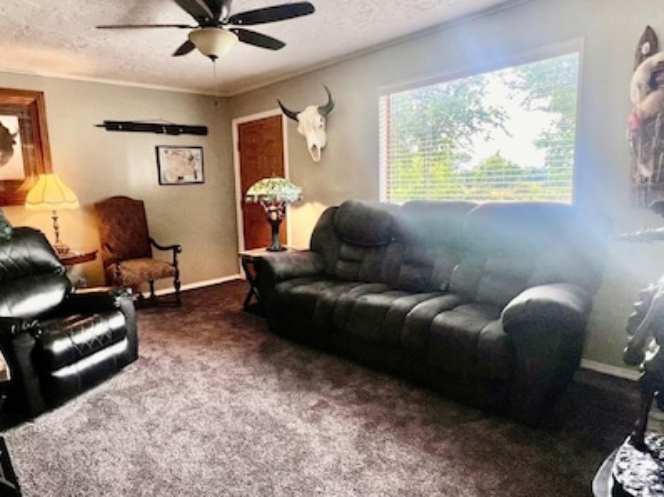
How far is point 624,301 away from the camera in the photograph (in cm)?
279

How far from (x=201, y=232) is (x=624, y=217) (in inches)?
165

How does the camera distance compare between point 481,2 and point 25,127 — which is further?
point 25,127

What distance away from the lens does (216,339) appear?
3.35 metres

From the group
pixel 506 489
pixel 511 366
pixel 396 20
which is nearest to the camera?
pixel 506 489

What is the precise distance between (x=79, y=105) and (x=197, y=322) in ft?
8.39

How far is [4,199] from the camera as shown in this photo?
3.57m

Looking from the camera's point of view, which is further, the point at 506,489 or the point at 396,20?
the point at 396,20

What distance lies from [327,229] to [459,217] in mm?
1145

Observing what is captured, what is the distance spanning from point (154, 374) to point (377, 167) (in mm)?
2585

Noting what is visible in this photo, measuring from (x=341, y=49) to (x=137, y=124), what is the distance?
236 centimetres

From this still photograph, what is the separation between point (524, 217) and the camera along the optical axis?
285 centimetres

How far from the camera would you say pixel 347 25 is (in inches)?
125

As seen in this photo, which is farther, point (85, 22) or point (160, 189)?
point (160, 189)

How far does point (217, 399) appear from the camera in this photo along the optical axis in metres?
2.40

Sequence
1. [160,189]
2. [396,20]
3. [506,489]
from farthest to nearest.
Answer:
[160,189], [396,20], [506,489]

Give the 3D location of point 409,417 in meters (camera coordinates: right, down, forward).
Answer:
(0.39, 0.89, 2.27)

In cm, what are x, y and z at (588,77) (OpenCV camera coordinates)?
(155, -106, 277)

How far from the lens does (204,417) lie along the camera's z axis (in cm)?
220

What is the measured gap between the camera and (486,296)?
9.24 feet

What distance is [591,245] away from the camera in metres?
2.70

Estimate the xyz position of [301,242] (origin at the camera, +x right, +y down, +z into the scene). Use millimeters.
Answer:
(-388, -72, 4725)

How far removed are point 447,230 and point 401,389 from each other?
1208mm
